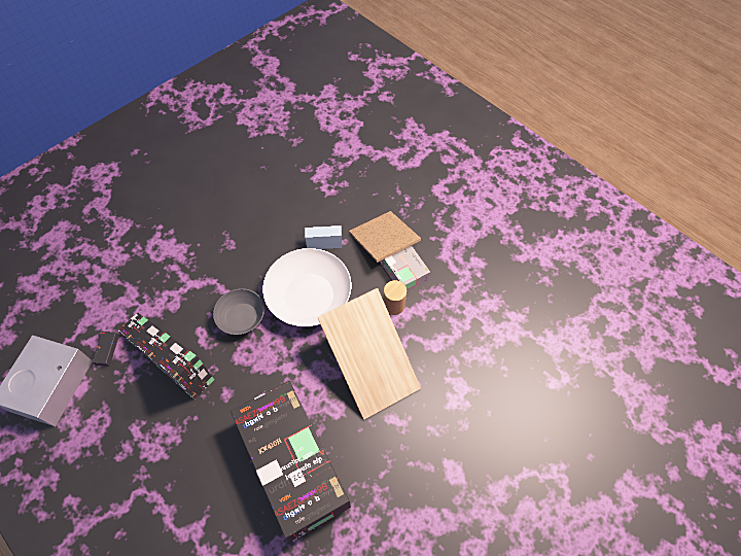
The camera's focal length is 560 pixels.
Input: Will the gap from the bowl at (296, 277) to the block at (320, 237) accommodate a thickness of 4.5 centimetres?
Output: no
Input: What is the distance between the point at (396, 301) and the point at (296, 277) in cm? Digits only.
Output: 18.9
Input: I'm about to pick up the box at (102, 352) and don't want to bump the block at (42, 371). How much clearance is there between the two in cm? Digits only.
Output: 0.7
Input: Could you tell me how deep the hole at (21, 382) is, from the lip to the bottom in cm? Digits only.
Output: 0.3
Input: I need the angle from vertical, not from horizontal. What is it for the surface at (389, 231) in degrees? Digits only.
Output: 69
